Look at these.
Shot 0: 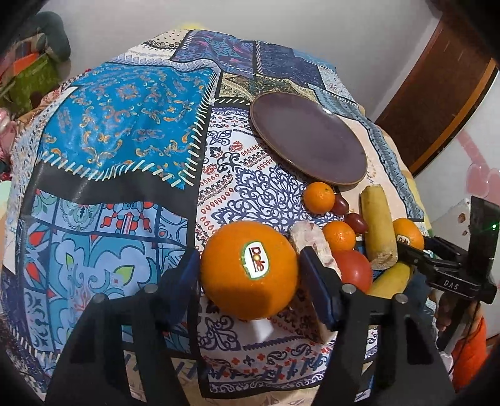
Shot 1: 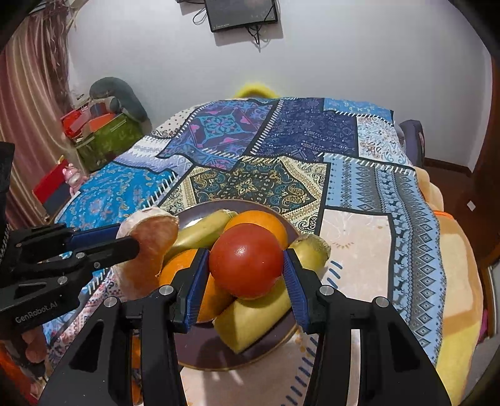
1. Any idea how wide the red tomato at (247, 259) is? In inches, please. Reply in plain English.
Around 1.7 inches, I'd say.
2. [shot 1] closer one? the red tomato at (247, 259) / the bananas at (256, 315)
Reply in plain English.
The red tomato is in front.
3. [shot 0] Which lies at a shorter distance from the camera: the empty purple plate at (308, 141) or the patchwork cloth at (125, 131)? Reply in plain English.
The closer one is the patchwork cloth.
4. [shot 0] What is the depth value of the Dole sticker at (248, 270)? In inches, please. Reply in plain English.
Looks like 3.6 inches.
